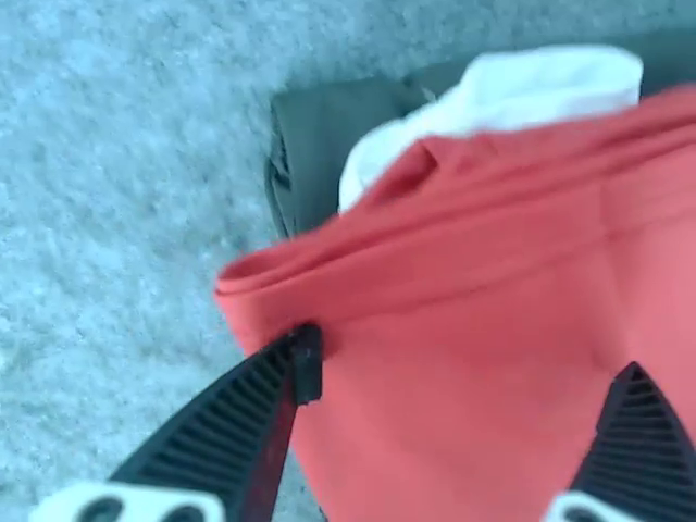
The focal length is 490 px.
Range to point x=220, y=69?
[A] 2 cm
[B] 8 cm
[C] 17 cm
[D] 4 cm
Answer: [C]
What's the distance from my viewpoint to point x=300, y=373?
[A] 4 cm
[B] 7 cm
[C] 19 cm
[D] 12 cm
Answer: [D]
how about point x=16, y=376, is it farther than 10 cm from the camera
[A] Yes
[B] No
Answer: [A]
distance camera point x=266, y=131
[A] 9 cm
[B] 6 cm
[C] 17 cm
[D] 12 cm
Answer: [C]
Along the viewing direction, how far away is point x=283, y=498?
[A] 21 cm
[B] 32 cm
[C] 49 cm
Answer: [A]
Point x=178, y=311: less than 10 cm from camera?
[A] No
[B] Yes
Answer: [A]
